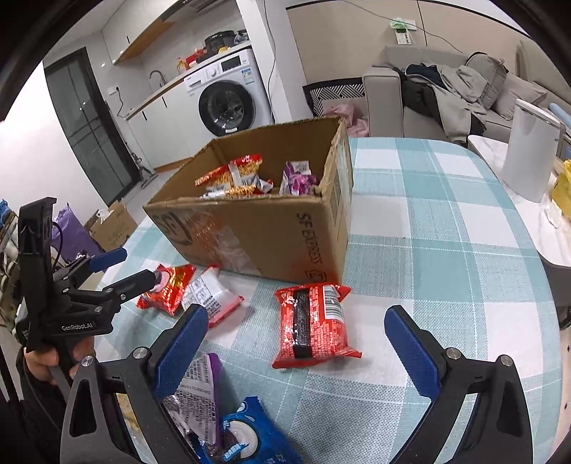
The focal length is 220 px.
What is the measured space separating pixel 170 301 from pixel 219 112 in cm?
201.5

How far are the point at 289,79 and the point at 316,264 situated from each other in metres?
1.937

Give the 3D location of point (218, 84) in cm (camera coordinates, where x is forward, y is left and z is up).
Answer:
(135.4, 63.6, 133.4)

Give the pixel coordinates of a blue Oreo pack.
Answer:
[246, 439]

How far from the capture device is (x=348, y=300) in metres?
0.201

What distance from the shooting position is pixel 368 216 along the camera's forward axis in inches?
10.66

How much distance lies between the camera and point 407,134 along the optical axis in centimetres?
109.9

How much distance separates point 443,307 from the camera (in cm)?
16.7

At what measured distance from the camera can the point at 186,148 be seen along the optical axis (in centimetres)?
211.8

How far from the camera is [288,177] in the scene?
0.655ft

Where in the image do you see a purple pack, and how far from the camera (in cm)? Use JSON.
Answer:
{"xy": [198, 389], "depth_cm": 13.2}

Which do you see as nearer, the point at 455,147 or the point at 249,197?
the point at 249,197

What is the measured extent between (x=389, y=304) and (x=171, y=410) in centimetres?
20.8

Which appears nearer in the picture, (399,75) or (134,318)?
(134,318)

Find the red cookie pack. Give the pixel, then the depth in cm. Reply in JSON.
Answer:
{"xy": [314, 325], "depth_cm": 16.3}

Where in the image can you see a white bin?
(528, 150)

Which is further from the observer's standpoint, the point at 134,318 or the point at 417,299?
the point at 134,318

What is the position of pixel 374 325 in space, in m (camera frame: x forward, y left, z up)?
(0.178, -0.070, -0.070)

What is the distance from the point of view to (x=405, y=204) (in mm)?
269

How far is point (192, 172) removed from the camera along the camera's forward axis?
280 mm

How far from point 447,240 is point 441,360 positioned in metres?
0.206
